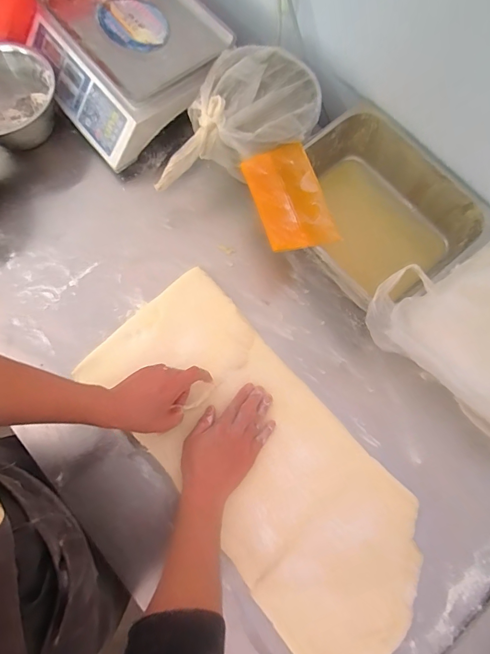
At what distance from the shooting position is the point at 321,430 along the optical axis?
606 mm

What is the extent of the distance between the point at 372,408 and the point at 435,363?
5.78 inches

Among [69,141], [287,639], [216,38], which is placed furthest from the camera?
[69,141]

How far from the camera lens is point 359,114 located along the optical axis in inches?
26.32

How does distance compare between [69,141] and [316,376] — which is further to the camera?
[69,141]

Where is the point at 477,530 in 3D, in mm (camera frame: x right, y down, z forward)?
(365, 320, 575)

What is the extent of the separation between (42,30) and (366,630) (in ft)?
3.912

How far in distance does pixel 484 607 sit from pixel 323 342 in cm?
46.7

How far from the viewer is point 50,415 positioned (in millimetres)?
451

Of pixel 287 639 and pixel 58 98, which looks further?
pixel 58 98

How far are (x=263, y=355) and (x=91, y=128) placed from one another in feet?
1.791

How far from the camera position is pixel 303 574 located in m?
0.554

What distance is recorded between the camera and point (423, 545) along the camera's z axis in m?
0.578

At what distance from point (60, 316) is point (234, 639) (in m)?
0.580

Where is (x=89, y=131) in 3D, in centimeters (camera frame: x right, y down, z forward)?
(-29.6, -37.3, 75.7)

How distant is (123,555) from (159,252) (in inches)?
19.98

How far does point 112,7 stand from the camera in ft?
2.435

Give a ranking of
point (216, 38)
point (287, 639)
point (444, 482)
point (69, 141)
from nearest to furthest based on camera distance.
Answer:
point (287, 639), point (444, 482), point (216, 38), point (69, 141)

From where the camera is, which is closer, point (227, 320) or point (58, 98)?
point (227, 320)

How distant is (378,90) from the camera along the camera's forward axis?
2.623ft

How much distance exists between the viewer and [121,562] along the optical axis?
57.0 cm

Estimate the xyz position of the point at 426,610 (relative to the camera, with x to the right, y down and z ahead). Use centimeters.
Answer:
(27.2, 42.5, 54.8)

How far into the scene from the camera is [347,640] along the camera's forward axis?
524 millimetres
